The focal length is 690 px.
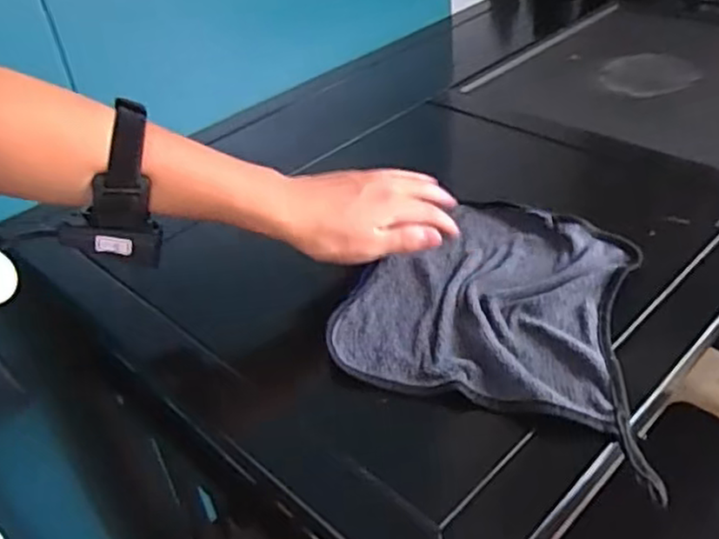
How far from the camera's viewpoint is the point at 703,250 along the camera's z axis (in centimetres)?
55.3

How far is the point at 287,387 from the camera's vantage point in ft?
1.841

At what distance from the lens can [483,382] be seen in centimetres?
44.8

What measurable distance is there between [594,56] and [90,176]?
70.6 cm

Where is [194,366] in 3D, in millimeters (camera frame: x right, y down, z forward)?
(-136, 80, 565)

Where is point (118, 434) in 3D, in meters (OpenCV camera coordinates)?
(-0.352, 0.241, 1.004)

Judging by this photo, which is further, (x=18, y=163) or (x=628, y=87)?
(x=628, y=87)

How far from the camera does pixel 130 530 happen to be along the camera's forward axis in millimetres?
1031

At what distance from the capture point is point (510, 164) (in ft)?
2.420

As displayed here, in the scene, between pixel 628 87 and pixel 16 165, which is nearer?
pixel 16 165

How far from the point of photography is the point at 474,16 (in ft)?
3.459

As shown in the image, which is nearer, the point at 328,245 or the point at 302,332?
the point at 328,245

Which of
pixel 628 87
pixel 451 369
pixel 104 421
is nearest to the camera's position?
pixel 451 369

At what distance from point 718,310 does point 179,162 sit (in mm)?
392

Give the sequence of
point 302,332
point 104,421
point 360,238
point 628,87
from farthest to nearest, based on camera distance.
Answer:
point 104,421, point 628,87, point 302,332, point 360,238

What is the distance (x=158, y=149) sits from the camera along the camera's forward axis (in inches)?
17.87

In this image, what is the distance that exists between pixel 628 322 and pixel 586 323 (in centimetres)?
2.9

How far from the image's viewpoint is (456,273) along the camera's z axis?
538 millimetres

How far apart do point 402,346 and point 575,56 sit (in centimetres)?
58.4

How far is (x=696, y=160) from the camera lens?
2.176 feet

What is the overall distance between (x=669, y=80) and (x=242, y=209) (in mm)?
597

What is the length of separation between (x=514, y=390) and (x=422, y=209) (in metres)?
0.177

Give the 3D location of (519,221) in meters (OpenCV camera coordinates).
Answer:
(0.136, -0.041, 0.590)
